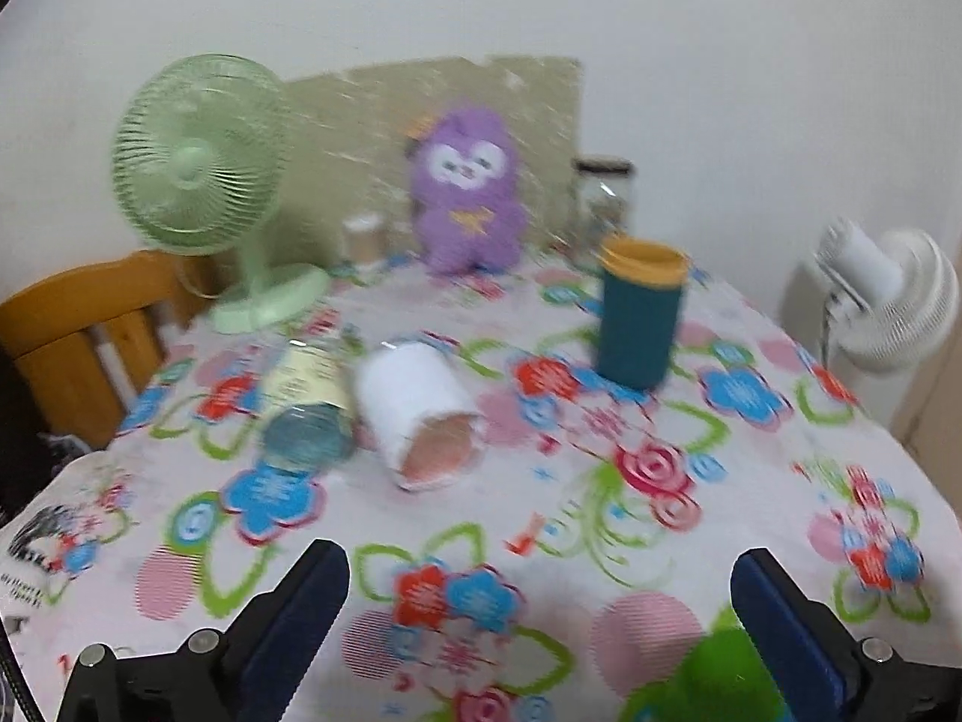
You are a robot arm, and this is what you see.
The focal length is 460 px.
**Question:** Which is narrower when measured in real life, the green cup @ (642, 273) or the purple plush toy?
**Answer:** green cup

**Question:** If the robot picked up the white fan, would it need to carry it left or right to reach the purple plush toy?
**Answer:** left

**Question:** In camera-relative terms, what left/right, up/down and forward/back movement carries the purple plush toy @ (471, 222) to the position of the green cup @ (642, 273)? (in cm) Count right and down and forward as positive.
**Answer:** (15.0, 13.2, -21.5)

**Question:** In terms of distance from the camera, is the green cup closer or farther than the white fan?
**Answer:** closer

